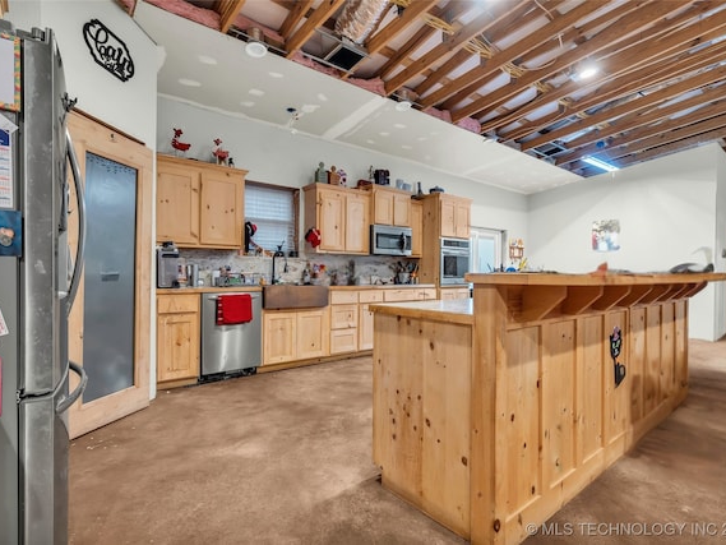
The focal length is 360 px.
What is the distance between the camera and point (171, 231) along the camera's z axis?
3.68 m

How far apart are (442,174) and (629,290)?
5.37m

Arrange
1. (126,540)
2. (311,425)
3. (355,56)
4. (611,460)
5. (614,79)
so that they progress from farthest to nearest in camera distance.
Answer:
(614,79), (355,56), (311,425), (611,460), (126,540)

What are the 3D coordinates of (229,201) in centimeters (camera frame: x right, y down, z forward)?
(-151, -80, 404)

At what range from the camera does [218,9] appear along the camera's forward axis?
9.42 ft

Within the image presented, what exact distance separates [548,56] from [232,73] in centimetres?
321

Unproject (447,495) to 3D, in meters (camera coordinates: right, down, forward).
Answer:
(0.37, 0.99, 1.63)

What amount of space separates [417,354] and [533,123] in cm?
495

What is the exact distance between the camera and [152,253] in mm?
3045

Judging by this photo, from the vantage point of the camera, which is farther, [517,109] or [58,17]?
[517,109]

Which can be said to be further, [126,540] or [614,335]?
[614,335]

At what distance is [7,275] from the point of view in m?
0.97

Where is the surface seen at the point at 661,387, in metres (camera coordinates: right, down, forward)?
(2.31, 0.89, 2.90)

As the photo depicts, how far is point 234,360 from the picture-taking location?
3.79 m

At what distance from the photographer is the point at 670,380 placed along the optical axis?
306 centimetres

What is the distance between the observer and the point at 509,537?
1495 millimetres

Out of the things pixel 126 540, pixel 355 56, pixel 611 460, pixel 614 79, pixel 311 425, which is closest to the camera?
pixel 126 540

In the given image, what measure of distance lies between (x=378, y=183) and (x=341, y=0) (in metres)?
3.11

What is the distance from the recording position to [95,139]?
2466 millimetres

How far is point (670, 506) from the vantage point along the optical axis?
1.81m

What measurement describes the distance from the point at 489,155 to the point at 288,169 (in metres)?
3.41

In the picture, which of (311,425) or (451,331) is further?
(311,425)

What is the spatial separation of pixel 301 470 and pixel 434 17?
138 inches
